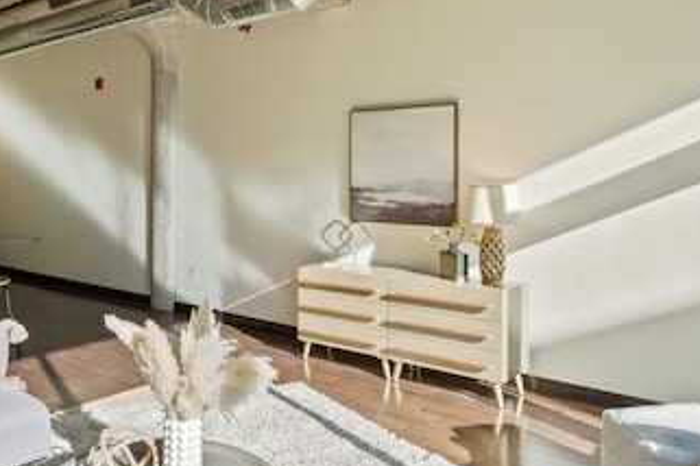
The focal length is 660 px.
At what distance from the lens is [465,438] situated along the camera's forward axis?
404 cm

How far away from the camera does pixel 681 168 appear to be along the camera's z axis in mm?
4462

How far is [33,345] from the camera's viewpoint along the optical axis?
547cm

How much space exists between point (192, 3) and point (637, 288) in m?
3.95

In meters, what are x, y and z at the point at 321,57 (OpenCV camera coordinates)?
(-0.28, -1.58, 5.86)

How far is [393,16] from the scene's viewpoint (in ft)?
17.9

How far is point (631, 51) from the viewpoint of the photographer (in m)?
4.54

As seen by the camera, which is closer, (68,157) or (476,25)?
(476,25)

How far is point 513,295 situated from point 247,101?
313cm

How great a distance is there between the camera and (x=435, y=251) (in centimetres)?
545

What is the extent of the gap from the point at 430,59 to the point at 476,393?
2.53m

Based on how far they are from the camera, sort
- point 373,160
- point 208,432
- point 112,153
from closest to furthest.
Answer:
point 208,432 < point 373,160 < point 112,153

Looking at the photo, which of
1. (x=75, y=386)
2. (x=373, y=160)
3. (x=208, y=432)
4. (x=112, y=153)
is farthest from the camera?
(x=112, y=153)

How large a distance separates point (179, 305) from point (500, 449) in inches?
165

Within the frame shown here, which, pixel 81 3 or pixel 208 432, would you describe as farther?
pixel 81 3

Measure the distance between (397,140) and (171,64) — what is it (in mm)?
2872

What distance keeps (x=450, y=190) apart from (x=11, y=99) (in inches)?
266

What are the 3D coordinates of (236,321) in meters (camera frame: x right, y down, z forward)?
(-1.17, 0.88, 6.57)

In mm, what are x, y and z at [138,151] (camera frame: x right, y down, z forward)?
(-2480, -957, 7330)

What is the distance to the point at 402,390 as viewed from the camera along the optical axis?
4.86m

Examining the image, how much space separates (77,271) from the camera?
803 cm

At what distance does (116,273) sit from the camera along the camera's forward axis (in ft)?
25.0

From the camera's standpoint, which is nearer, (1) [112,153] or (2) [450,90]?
(2) [450,90]
